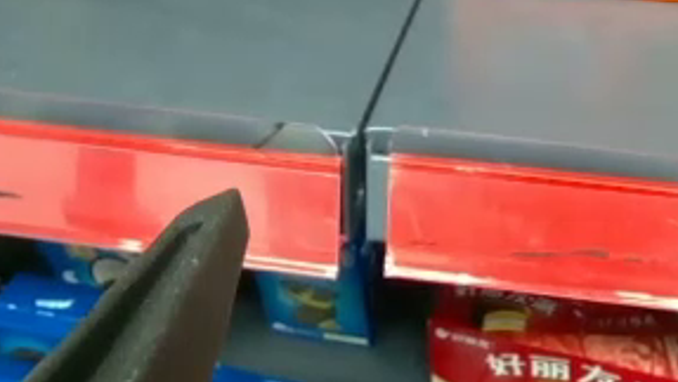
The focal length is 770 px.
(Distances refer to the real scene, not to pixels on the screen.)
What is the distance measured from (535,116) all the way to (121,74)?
12.9 cm

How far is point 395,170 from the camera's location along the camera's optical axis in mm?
216

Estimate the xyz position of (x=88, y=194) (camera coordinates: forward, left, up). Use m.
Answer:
(0.252, 0.074, -0.002)

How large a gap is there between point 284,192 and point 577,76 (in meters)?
0.10

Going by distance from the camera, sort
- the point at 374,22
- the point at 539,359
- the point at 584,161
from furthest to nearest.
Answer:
the point at 539,359
the point at 374,22
the point at 584,161

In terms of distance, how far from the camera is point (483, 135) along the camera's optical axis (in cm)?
21.1

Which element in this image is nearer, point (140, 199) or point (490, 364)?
point (140, 199)

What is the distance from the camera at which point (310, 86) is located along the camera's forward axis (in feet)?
0.80

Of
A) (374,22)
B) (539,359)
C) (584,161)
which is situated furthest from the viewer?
(539,359)

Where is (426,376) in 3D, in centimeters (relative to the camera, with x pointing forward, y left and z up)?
(58.4, -6.7, -14.4)

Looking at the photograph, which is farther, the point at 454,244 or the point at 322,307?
the point at 322,307

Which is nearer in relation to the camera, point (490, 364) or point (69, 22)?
point (69, 22)

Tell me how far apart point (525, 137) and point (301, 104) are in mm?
68

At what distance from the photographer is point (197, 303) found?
0.10m

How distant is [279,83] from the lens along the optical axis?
246 mm

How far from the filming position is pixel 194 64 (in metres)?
0.26

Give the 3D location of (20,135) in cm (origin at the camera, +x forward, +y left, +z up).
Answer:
(25.1, 9.2, 1.6)

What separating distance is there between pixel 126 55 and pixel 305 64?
0.06m

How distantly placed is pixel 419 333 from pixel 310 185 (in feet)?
1.34

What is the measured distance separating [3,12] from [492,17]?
6.68 inches

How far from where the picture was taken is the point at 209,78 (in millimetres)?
251

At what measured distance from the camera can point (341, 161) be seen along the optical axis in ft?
0.72

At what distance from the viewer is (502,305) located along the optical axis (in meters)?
0.51
